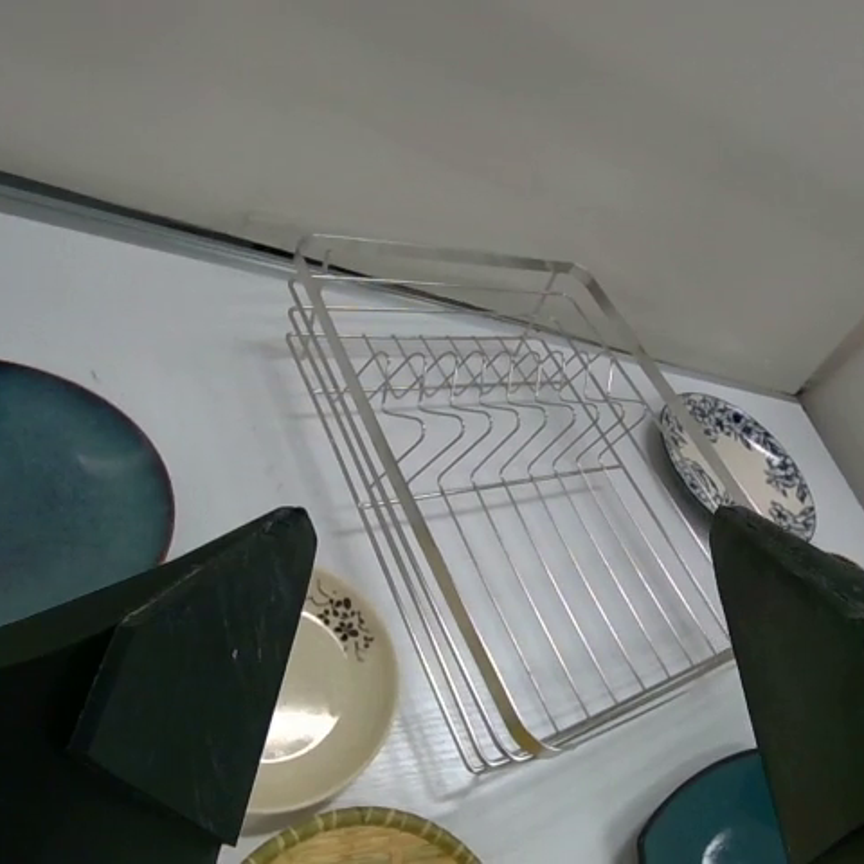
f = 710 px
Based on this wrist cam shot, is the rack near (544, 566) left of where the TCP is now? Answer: no
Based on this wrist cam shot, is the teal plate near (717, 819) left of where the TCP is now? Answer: no
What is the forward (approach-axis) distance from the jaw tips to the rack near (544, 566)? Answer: Roughly 20.5 cm.
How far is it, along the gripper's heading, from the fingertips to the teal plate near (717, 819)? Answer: Around 2.1 cm to go.
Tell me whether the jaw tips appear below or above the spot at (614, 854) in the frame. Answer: In the frame, the jaw tips are above the spot at (614, 854).
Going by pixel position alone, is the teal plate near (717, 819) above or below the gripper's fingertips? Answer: In the shot, the teal plate near (717, 819) is below the gripper's fingertips.
